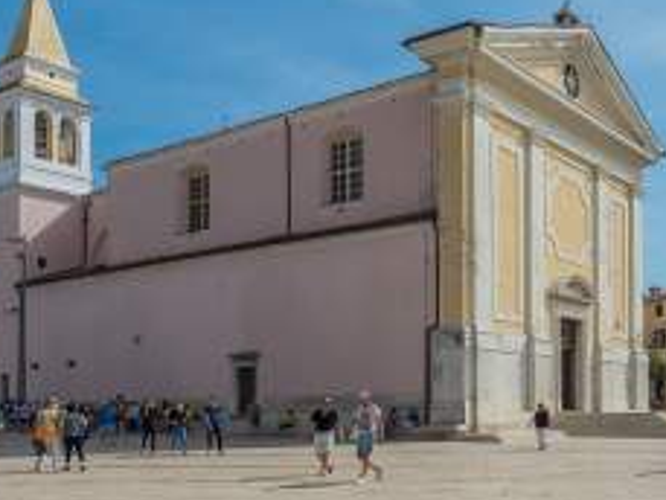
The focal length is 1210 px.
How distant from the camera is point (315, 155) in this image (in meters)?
39.0

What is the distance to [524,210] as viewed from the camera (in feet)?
119

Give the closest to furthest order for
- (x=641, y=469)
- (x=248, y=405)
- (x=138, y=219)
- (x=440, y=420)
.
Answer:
1. (x=641, y=469)
2. (x=440, y=420)
3. (x=248, y=405)
4. (x=138, y=219)

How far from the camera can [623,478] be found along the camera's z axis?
1976cm

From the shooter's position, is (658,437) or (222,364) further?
(222,364)

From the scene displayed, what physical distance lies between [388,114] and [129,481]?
1803 centimetres

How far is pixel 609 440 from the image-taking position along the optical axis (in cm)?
3204

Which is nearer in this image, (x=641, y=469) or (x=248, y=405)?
(x=641, y=469)

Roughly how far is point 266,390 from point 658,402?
39479mm

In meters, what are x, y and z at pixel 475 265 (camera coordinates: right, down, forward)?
(3.94, 0.44, 33.29)

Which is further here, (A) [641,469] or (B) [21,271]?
(B) [21,271]

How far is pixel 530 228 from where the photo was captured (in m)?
36.1

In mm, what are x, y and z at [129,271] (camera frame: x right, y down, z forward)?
(-7240, 760, 44481)

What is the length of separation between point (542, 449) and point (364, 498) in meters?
12.6

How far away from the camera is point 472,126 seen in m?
33.9

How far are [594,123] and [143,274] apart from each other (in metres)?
16.7

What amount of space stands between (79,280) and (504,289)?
18.5m

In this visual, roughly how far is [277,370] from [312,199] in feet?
18.1

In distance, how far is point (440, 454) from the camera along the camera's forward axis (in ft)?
86.5

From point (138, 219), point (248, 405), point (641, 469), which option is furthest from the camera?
point (138, 219)

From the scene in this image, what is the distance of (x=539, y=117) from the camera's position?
37.3 metres

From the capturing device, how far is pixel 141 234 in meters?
46.0

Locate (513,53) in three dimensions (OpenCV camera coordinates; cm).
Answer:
(550, -600, 3649)
